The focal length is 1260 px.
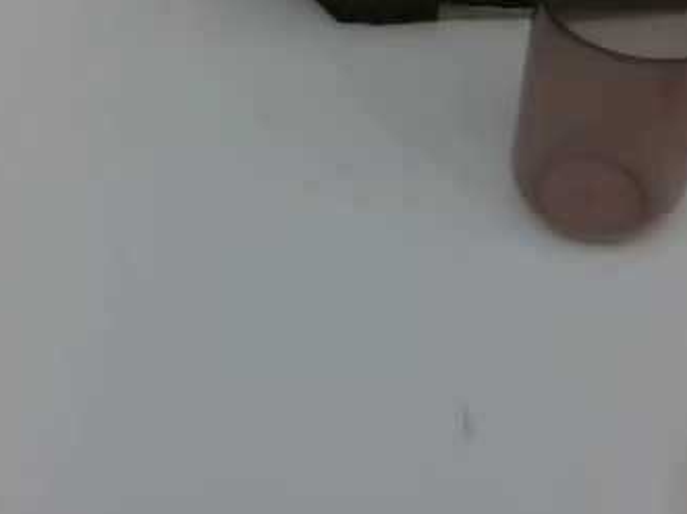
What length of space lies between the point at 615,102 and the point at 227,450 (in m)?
0.169

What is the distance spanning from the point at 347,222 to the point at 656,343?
12.1cm

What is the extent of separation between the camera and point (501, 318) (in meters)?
0.453

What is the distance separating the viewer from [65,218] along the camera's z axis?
0.480m

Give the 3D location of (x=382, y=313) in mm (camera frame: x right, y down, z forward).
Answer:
(14, 21, 454)

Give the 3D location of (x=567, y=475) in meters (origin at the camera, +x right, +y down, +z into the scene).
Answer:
(0.072, 0.071, 0.412)

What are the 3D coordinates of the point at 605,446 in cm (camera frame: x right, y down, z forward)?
(8.6, 6.2, 42.0)

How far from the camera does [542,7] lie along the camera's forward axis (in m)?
0.410

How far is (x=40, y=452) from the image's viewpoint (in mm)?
413

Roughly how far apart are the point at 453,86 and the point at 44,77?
6.78 inches

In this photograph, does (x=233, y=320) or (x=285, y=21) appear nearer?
(x=233, y=320)

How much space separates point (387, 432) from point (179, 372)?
0.075 meters

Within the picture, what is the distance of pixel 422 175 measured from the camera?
1.634 feet

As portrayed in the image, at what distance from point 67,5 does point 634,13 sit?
0.867ft

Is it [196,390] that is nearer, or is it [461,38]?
[196,390]

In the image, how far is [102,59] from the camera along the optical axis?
0.539 meters

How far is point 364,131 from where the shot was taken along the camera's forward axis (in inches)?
20.18

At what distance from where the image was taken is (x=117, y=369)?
0.435 metres

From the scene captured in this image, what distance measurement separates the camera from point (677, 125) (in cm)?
42.2

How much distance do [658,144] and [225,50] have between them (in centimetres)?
20.0
